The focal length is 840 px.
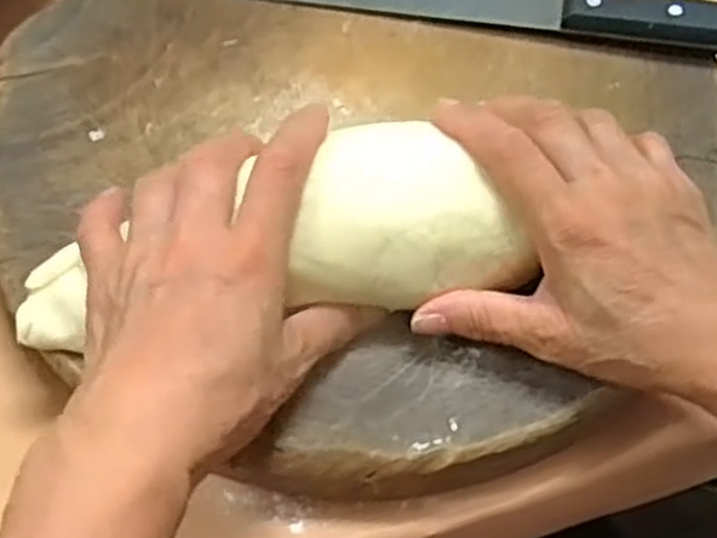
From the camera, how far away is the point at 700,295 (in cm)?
29.4

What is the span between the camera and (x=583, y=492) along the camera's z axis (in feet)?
1.119

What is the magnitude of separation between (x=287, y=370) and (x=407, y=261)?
0.061m

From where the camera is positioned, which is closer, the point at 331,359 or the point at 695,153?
the point at 331,359

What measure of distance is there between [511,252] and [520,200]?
25mm

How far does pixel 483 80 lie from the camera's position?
41.8 cm

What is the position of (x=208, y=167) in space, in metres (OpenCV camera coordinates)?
(-0.054, -0.038, 0.319)

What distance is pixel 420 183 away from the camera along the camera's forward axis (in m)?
0.317

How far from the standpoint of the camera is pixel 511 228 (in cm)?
31.8

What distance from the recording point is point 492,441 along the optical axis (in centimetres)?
32.0

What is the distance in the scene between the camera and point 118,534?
25.0cm

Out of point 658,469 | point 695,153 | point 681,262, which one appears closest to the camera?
point 681,262

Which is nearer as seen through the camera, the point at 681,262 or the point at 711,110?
the point at 681,262

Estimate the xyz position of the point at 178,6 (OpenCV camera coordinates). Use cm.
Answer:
(-9.3, -13.9, 45.5)

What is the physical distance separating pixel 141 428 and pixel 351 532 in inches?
4.74

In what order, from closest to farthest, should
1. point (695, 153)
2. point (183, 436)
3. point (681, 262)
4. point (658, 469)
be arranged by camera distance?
point (183, 436)
point (681, 262)
point (658, 469)
point (695, 153)

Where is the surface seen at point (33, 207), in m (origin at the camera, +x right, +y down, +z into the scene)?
(-0.141, -0.027, 0.387)

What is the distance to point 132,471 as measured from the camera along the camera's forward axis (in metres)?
0.257

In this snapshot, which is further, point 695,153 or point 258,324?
point 695,153

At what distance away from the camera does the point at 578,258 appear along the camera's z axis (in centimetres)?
29.7

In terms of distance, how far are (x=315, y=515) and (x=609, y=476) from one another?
0.123m

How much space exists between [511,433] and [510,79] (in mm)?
186

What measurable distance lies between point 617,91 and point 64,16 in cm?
28.8
